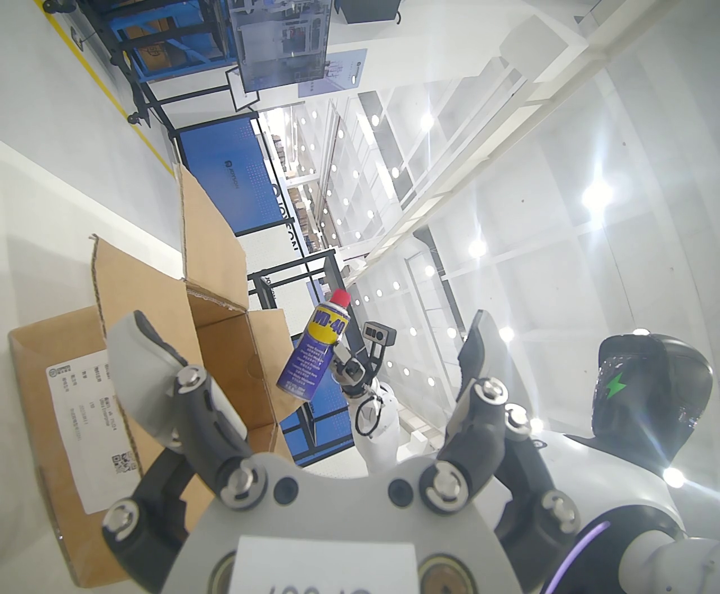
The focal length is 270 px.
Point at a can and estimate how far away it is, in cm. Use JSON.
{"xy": [313, 351], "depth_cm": 43.9}
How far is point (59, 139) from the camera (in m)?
1.198
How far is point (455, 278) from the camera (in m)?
6.042
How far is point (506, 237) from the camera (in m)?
4.900
